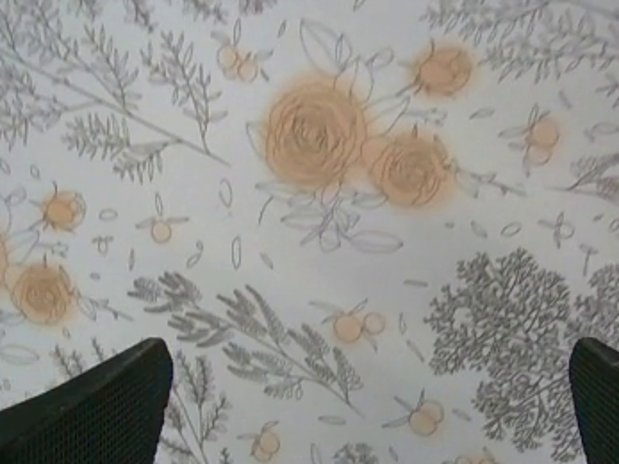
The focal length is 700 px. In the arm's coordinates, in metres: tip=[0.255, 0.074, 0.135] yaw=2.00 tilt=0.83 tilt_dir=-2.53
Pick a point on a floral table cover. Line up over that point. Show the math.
Floral table cover: at (361, 113)
Spot straight below the gripper: (439, 294)
Error right in the picture ≈ -0.031 m
Error up in the picture ≈ 0.070 m
Picture right, in the arm's axes = (cos(yaw), sin(yaw)) = (cos(2.00), sin(2.00)) = (-0.416, 0.909)
Picture up, in the arm's axes = (-sin(yaw), cos(yaw)) = (-0.909, -0.416)
Move = error right × picture right + error up × picture up = -0.031 × (-0.416, 0.909) + 0.070 × (-0.909, -0.416) = (-0.051, -0.057) m
New position = tip + move = (0.255, 0.074) + (-0.051, -0.057) = (0.204, 0.017) m
Length of the move = √((-0.051)² + (-0.057)²) = 0.076 m
Lined up before the move (within 0.02 m)? 0.076 ≥ 0.02, so no
